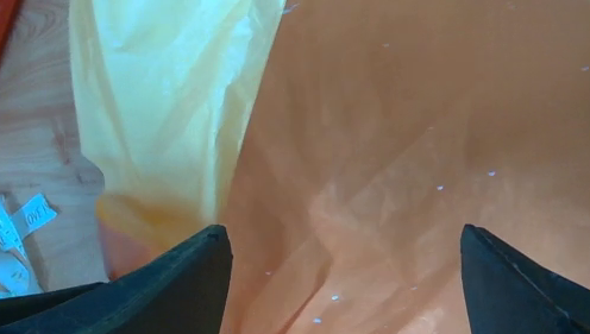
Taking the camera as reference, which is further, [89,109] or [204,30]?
[89,109]

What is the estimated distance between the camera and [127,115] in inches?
12.44

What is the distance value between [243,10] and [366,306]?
0.161m

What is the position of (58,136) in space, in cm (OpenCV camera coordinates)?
(-18.8, -2.5, 42.9)

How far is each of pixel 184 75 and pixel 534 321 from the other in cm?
24.4

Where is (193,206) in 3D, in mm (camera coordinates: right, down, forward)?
(-60, 24, 314)

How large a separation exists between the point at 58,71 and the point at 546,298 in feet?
1.341

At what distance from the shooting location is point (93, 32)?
1.009ft

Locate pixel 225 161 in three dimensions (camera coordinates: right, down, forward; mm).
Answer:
(-40, -3, 306)

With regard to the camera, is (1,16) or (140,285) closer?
(140,285)

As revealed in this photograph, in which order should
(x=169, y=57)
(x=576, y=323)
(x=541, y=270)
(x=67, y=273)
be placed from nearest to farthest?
(x=576, y=323)
(x=541, y=270)
(x=169, y=57)
(x=67, y=273)

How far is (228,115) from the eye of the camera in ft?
0.934

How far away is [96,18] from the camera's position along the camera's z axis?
299 millimetres

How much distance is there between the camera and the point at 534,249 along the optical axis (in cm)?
15.6

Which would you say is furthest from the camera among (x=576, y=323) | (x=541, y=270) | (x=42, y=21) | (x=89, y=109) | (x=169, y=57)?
(x=42, y=21)

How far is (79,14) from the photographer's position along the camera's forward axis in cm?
31.8

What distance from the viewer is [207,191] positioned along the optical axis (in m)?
0.307

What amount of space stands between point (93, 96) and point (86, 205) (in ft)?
0.419

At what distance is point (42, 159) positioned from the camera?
0.451m

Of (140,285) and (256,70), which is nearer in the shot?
(140,285)

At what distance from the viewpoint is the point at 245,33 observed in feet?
0.885

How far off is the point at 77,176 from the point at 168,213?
0.139 meters

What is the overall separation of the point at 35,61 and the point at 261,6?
25.3 cm
